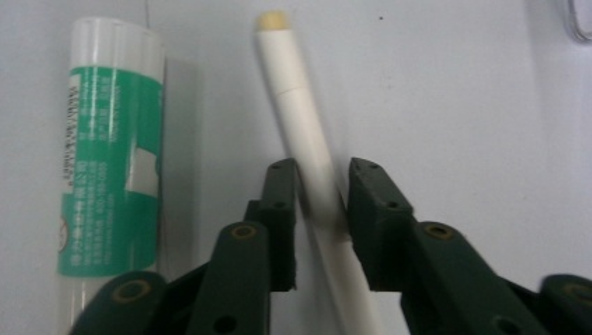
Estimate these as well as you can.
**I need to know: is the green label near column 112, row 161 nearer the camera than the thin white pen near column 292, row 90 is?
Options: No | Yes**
Yes

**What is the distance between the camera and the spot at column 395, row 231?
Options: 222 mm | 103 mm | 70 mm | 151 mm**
70 mm

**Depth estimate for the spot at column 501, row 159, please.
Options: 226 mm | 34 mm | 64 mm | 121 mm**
121 mm

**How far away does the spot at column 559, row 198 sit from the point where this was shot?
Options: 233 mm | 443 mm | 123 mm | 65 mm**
123 mm

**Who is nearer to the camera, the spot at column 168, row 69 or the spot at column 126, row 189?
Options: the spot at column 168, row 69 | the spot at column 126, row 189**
the spot at column 126, row 189

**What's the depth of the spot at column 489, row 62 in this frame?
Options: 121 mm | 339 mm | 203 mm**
121 mm

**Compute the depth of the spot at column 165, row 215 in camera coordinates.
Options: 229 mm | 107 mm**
107 mm

